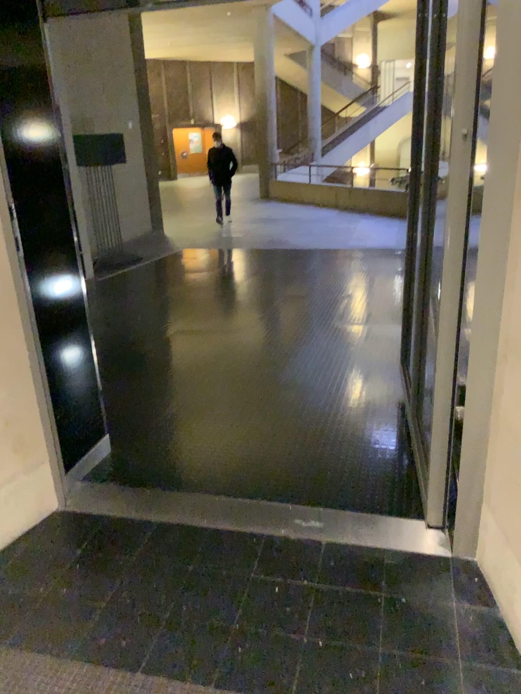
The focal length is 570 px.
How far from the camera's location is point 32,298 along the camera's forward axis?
199 cm

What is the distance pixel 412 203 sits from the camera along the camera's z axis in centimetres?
227

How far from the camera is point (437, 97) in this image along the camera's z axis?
2125 mm

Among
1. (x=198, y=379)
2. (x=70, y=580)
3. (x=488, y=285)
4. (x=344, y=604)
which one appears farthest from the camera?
(x=198, y=379)

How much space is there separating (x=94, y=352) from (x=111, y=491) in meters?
0.60

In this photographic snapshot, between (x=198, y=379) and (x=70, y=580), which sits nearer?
(x=70, y=580)

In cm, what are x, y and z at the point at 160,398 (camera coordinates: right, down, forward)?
(-54, 32, 311)

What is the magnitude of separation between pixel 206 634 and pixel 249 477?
2.63ft

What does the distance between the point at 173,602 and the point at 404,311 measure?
1461 mm

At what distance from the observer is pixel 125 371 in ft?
10.2

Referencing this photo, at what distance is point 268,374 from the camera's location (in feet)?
10.9

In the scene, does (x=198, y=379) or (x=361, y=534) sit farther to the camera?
(x=198, y=379)

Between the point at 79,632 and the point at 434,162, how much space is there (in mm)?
1982

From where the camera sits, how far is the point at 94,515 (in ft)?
6.87

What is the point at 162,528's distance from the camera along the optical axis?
2.01m

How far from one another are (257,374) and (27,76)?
194 cm

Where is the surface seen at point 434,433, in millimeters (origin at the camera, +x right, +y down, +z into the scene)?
(557, 301, 1832)

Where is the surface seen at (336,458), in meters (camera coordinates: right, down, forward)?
(0.33, 0.51, 2.45)

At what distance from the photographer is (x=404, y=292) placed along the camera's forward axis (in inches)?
95.5

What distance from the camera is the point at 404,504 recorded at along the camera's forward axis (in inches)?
82.5

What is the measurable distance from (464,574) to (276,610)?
0.58 metres

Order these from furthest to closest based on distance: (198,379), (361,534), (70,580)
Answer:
(198,379)
(361,534)
(70,580)

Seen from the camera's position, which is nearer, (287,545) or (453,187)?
(453,187)
